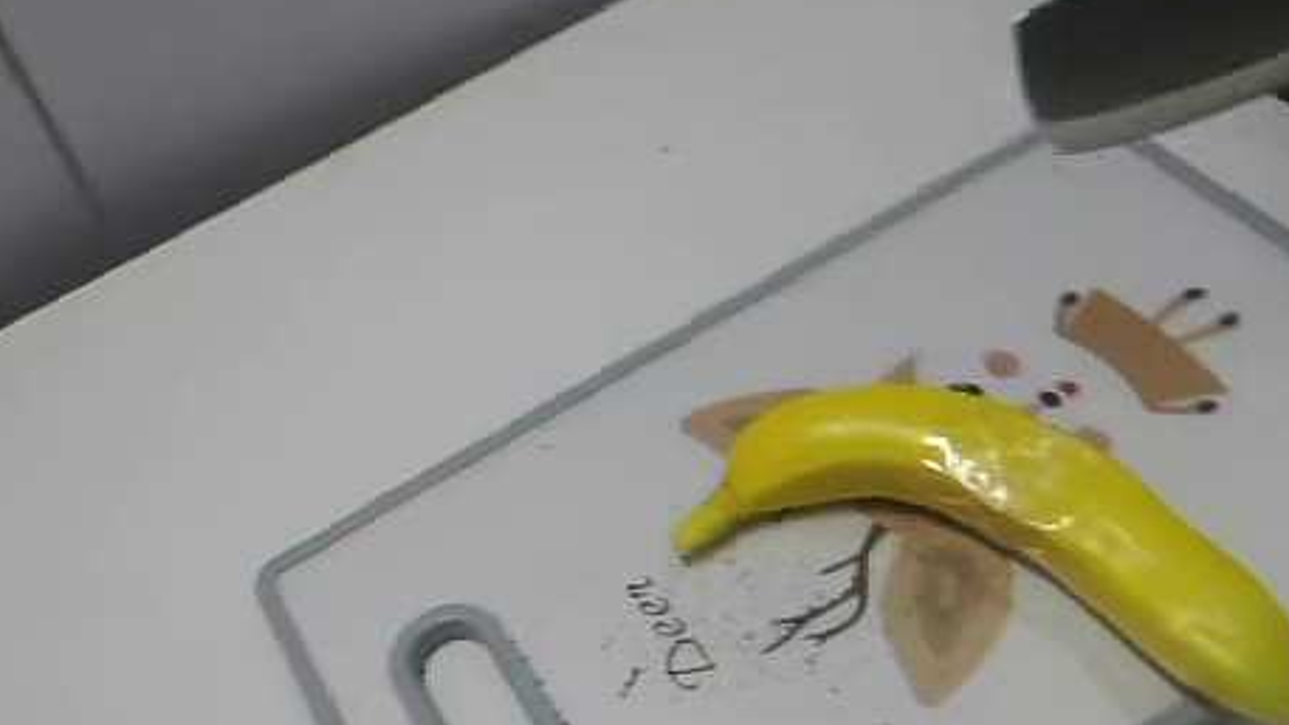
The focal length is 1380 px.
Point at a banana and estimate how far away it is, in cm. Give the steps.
Pixel: (1033, 489)
Edges: (732, 447), (1280, 604)
Size in the image = √((1280 - 732)² + (604 - 447)²) = 570 px
Real size ≈ 16.2 cm
Depth = focal length × real size / size in the image = 1380 × 16.2 / 570 = 39.2 cm
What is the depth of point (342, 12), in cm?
61.6
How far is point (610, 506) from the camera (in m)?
0.477
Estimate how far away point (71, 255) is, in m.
0.636
